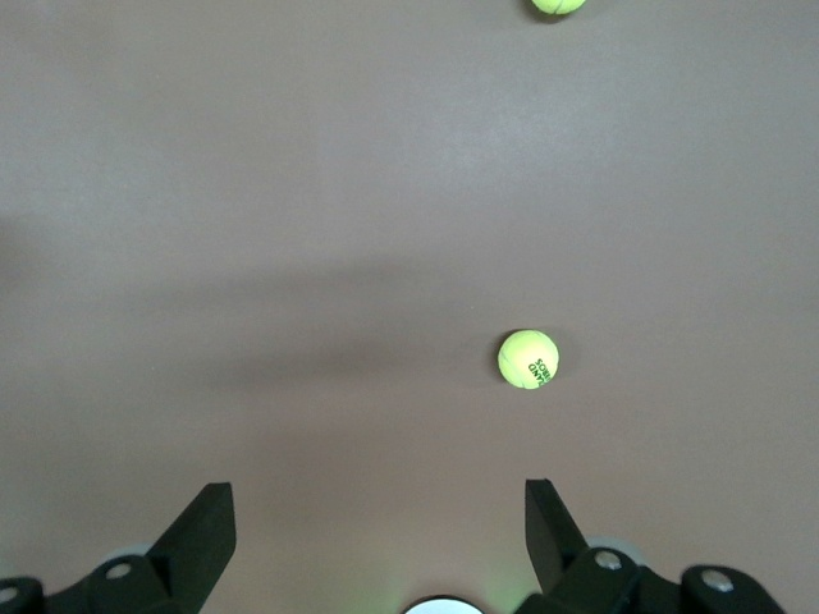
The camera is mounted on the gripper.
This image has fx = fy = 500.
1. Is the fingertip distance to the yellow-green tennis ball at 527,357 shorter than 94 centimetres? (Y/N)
Y
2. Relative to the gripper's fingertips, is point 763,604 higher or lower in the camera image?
lower
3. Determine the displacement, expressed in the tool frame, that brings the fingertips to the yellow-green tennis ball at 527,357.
14.3 centimetres right; 4.0 centimetres down; 38.8 centimetres forward
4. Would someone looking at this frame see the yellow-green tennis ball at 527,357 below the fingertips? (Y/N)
N
